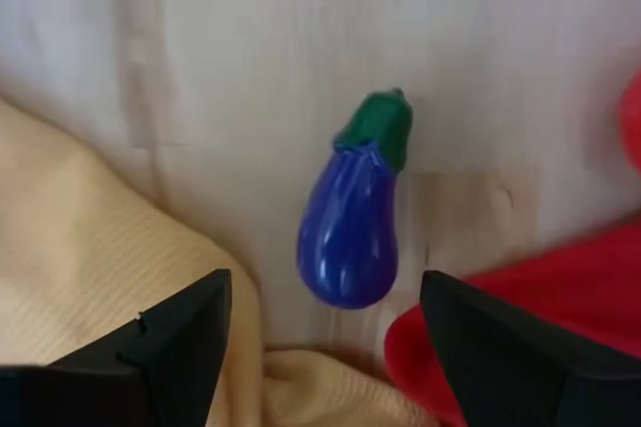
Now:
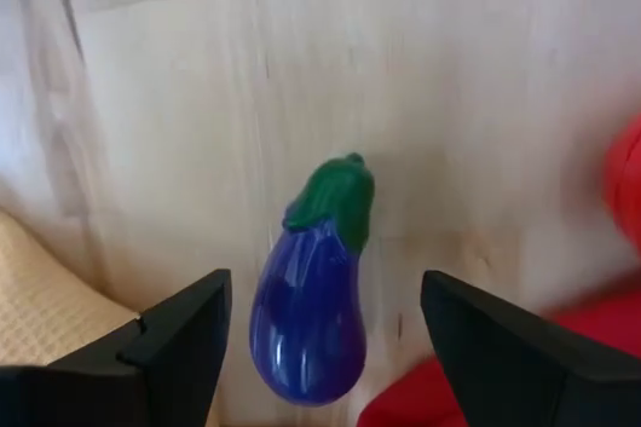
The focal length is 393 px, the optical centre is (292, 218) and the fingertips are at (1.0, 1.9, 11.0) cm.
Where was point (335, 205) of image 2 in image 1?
[378, 129]
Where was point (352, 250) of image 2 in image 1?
[391, 169]
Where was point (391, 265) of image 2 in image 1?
[424, 198]
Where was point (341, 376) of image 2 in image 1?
[375, 286]
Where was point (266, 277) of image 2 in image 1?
[316, 192]
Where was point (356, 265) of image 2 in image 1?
[393, 182]
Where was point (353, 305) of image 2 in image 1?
[389, 220]
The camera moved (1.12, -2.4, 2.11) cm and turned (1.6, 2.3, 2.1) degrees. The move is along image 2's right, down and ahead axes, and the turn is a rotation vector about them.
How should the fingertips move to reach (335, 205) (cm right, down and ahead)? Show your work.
Match in image 1: (378, 129)
Lens distortion: small
Corrected for the turn = (378, 129) rotated by (-1.6, -2.3, -2.1) degrees = (358, 138)
Parallax in y = 138 - 205 = -67 px
Pixels from centre = 138 - 218 = -80 px
Depth = (focal length * move down - pixels from centre * move ahead) / parallax = (393 * (-2.4) - (-80) * 2.11) / (-67) = (-943.2 - (-168.8)) / (-67) = -774.4 / (-67) = 11.6 cm
Right of the camera = (x - centre x) * depth / focal length = (335 - 292) * 11.6 / 393 = 1.3 cm
Down from the camera = (y - centre y) * depth / focal length = (205 - 218) * 11.6 / 393 = -0.4 cm
Offset = (right, down, depth) - fingertips = (1.3, -0.4, 11.6) - (1.0, 1.9, 11.0) = (0.3, -2.3, 0.6) cm
Between the fingers? no
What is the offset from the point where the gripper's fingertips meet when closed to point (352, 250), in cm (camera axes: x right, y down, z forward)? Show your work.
Match in image 1: (391, 169)
Lens distortion: small
Corrected for the turn = (391, 169) rotated by (-1.6, -2.3, -2.1) degrees = (372, 177)
Parallax in y = 177 - 250 = -73 px
Pixels from centre = 177 - 218 = -41 px
Depth = (focal length * move down - pixels from centre * move ahead) / parallax = (393 * (-2.4) - (-41) * 2.11) / (-73) = (-943.2 - (-86.51)) / (-73) = -856.69 / (-73) = 11.7 cm
Right of the camera = (x - centre x) * depth / focal length = (352 - 292) * 11.7 / 393 = 1.8 cm
Down from the camera = (y - centre y) * depth / focal length = (250 - 218) * 11.7 / 393 = 1.0 cm
Offset = (right, down, depth) - fingertips = (1.8, 1.0, 11.7) - (1.0, 1.9, 11.0) = (0.8, -0.9, 0.7) cm
Between the fingers? maybe
